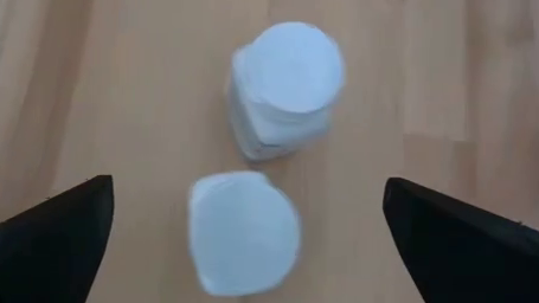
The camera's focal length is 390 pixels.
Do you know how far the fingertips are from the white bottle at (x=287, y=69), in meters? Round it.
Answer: 0.06 metres
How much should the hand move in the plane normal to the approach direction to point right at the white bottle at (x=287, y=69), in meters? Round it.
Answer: right by 0.01 metres, up by 0.03 metres
